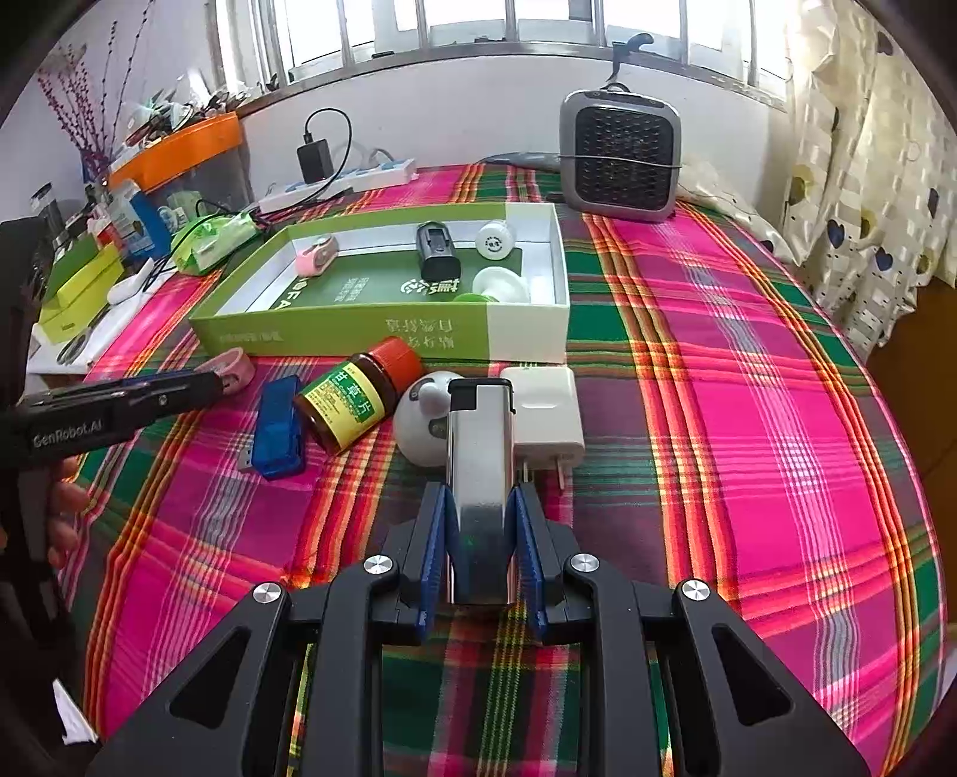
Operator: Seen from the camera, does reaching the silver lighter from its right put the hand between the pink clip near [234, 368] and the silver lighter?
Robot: no
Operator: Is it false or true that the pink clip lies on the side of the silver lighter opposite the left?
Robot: false
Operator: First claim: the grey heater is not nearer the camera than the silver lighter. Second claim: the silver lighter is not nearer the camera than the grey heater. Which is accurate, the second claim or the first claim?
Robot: the first claim
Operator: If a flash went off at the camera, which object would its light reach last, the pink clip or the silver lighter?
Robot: the pink clip
